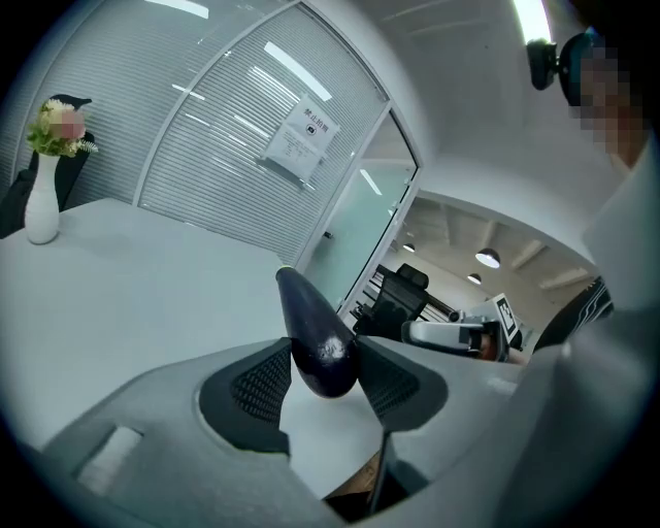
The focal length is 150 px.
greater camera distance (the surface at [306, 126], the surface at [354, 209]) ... The surface at [354, 209]
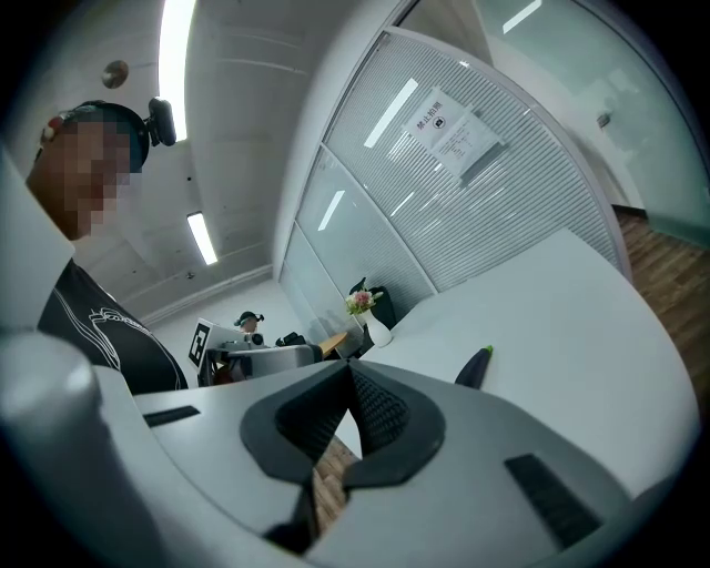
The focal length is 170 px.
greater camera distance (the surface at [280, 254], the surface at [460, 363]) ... The surface at [280, 254]
